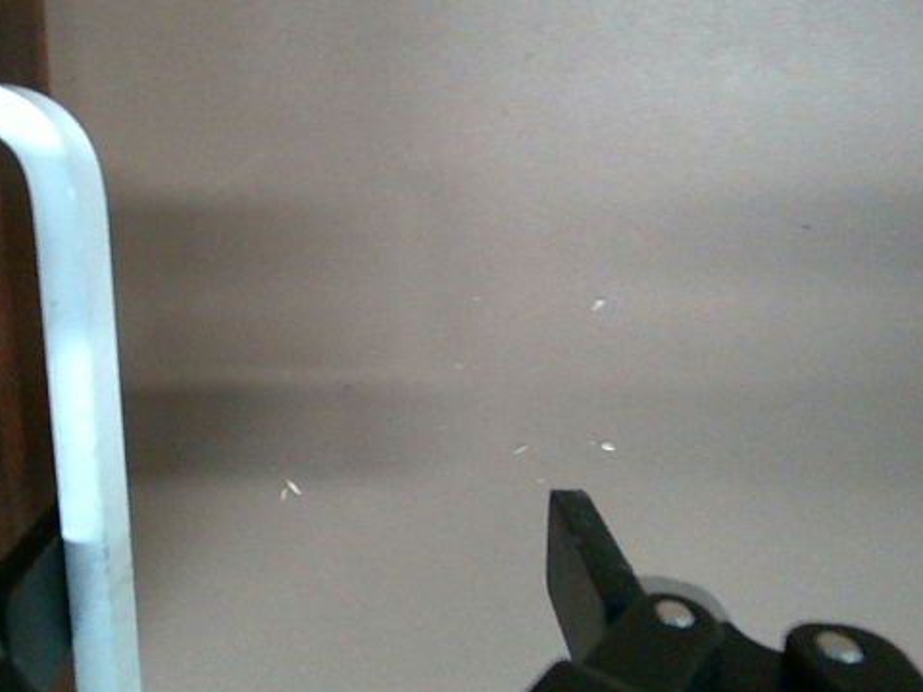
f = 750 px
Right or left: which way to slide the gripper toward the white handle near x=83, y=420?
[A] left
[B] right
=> [A]
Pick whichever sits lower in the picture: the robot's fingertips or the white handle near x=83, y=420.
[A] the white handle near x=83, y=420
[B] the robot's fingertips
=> [B]
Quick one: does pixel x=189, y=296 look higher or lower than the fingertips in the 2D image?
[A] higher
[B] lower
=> [A]
